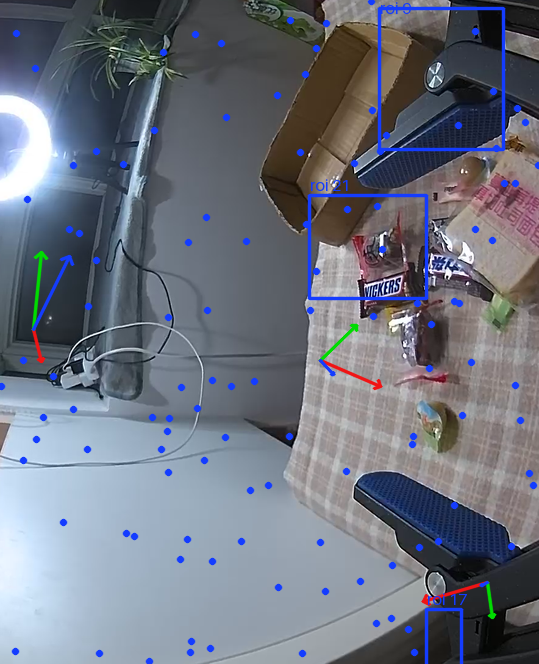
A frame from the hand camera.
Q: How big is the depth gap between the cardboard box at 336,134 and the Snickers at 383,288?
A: approximately 4.0 inches
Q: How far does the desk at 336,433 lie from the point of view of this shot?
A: approximately 16.4 inches
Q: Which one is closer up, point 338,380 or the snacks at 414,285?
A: the snacks at 414,285
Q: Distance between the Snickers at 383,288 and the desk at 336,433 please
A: approximately 6.9 inches
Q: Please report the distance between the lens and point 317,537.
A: approximately 14.8 inches
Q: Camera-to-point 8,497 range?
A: approximately 12.9 inches
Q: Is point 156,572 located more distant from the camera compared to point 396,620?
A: yes
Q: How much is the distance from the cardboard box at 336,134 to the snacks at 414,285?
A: approximately 10.1 inches
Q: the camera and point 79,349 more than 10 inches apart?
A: yes
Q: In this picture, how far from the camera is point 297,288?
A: approximately 36.7 inches
